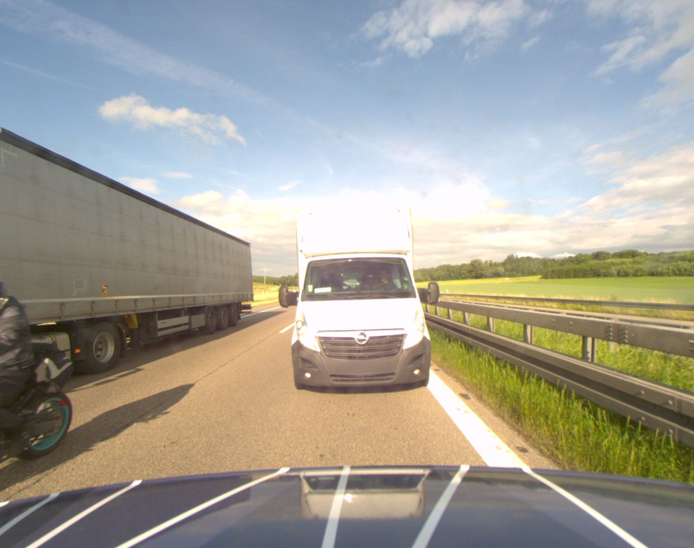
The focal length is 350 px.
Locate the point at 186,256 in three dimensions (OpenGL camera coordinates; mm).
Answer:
(-4940, 527, -10737)

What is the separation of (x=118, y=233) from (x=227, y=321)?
7152 mm

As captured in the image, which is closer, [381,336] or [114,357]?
[381,336]

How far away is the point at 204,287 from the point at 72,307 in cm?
574

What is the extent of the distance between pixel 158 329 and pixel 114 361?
1844 mm

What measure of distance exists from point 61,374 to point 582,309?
1095 inches

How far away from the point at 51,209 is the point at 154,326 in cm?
388

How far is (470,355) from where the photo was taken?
21.3ft

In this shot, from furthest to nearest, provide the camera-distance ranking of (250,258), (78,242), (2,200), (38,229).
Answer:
(250,258), (78,242), (38,229), (2,200)

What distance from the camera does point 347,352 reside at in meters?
4.52

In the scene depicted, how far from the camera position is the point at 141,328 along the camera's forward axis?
9.08 metres

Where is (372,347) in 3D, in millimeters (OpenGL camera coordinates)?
(338, -1010, -4719)

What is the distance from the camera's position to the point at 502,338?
673 centimetres

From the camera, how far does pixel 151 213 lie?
8.98 m

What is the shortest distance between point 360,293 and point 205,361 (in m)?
4.22

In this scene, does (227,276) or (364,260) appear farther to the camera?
(227,276)

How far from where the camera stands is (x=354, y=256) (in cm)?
580

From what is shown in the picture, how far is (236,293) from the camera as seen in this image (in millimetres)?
15268

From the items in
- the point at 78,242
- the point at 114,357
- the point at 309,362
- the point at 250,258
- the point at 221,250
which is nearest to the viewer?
the point at 309,362

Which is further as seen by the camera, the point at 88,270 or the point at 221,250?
the point at 221,250

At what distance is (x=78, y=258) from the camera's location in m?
6.31

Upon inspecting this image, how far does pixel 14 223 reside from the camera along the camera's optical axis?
517cm

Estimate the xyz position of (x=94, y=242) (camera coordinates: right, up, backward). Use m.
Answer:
(-4.86, 0.60, -6.77)
